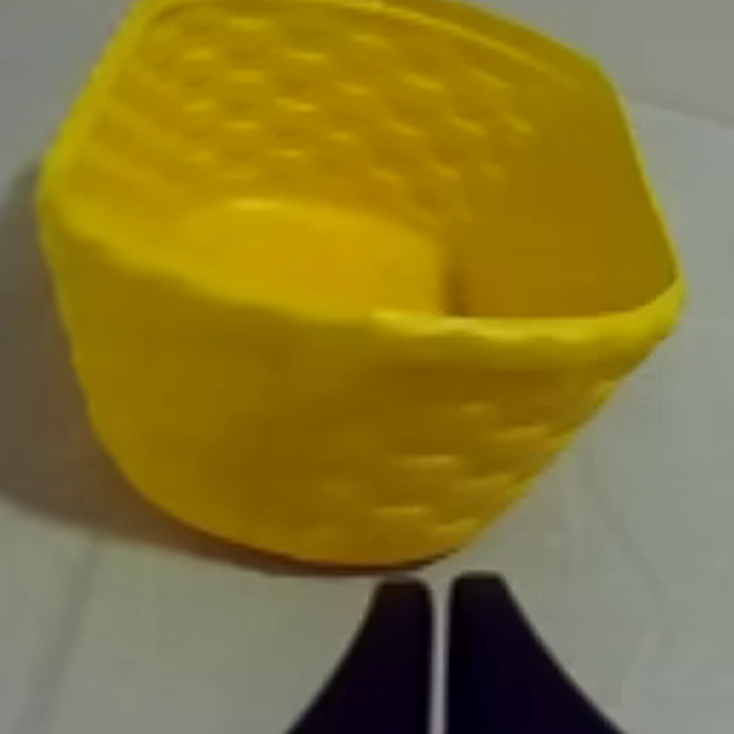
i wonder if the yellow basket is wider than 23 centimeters no
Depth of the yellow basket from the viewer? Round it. 49 centimeters
